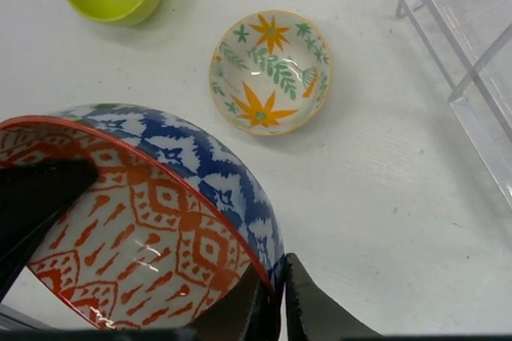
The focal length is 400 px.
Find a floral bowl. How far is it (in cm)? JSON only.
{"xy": [271, 71], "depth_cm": 43.0}
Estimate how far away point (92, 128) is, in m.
0.100
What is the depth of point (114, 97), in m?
0.471
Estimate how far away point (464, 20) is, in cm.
40.0
